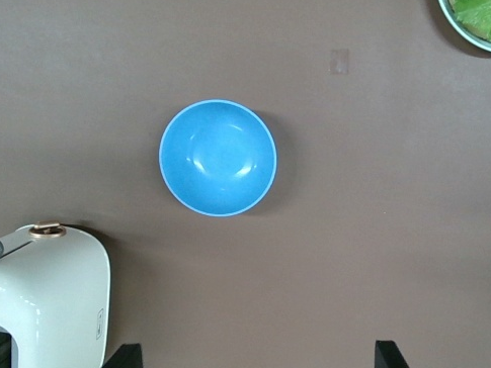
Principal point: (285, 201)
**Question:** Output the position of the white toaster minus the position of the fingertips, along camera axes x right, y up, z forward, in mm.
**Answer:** (-235, -40, 215)

